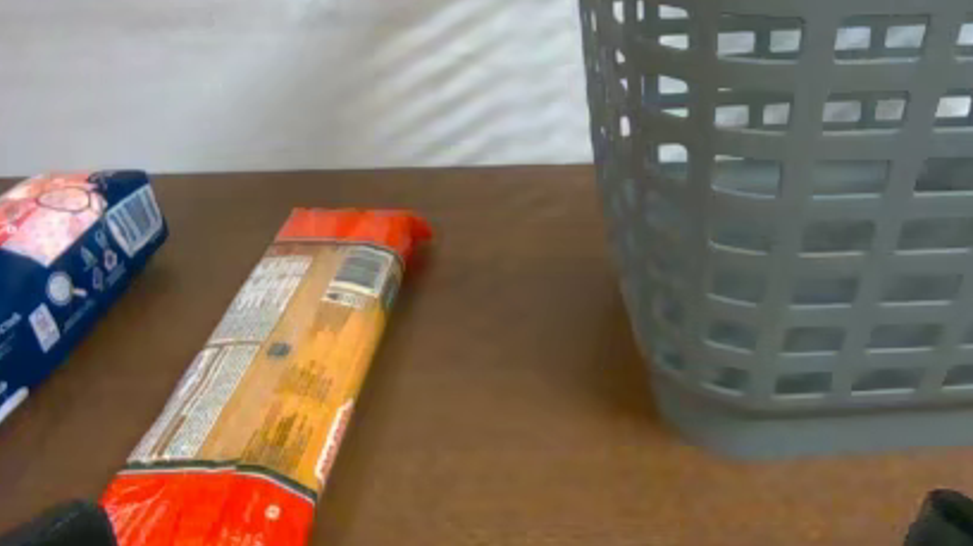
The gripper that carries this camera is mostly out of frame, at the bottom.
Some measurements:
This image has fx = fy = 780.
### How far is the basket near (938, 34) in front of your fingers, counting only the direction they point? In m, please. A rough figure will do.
0.15m.

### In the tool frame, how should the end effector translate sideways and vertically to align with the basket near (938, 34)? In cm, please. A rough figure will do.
Right by 11cm, then up by 4cm.

